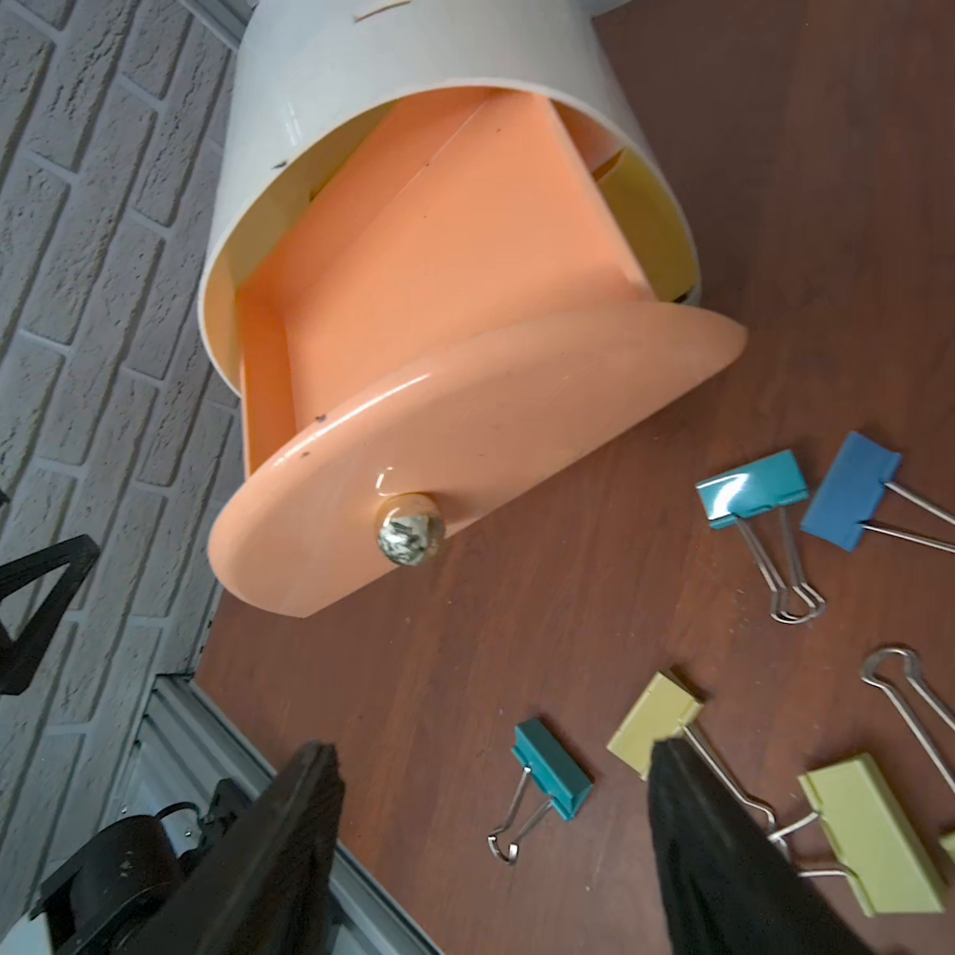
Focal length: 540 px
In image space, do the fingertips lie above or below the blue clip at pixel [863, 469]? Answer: Below.
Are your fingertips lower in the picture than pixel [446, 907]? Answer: No.
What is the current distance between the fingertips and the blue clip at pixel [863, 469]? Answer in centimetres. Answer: ~25.1cm.
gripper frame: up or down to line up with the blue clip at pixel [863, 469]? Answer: Down.
